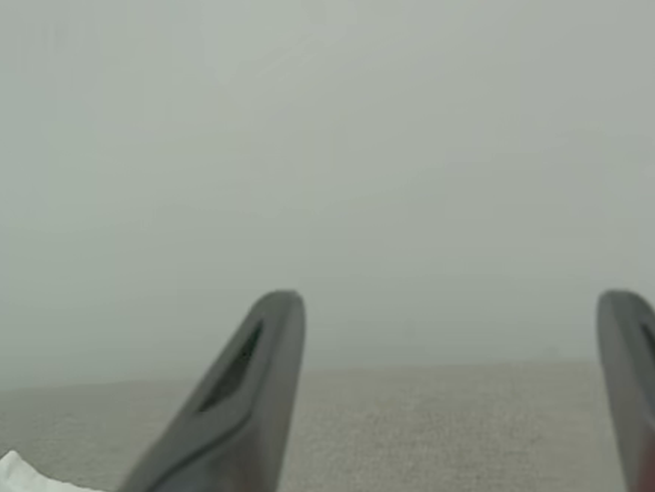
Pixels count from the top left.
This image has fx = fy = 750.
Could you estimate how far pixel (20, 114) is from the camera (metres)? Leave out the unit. 0.733
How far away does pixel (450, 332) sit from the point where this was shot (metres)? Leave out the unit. 0.686
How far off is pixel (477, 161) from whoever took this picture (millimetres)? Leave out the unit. 629
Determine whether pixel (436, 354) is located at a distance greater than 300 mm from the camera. Yes.
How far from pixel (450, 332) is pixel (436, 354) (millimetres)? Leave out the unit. 27
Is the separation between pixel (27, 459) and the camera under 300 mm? No.
